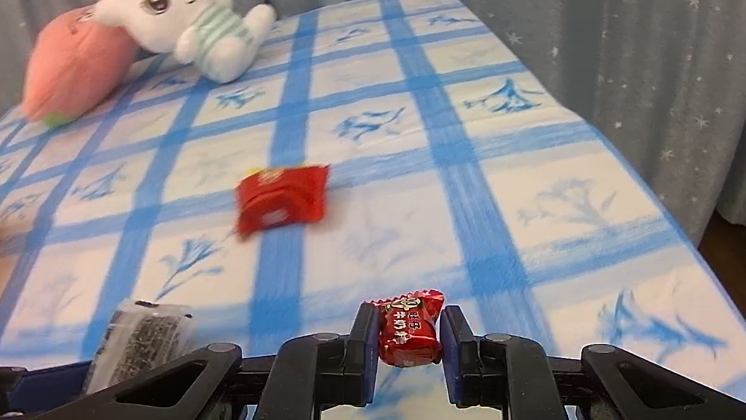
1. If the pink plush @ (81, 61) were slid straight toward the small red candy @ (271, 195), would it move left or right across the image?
right
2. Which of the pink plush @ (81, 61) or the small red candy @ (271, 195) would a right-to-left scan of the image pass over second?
the pink plush
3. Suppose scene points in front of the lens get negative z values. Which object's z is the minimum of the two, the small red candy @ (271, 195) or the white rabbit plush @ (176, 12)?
the white rabbit plush
